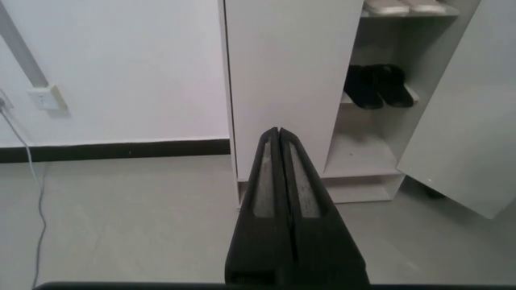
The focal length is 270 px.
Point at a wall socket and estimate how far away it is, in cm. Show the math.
Location: (47, 98)
Edge pixels: (44, 87), (49, 109)
Span in pixels = √((49 - 44)² + (109 - 87)²) = 23 px
Physical span ≈ 7.5 cm
Distance from the camera = focal length × physical span / span in pixels = 270 × 7.5 / 23 = 88.0 cm
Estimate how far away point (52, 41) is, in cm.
74.3
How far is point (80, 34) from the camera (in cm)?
73.5
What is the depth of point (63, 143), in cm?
97.2
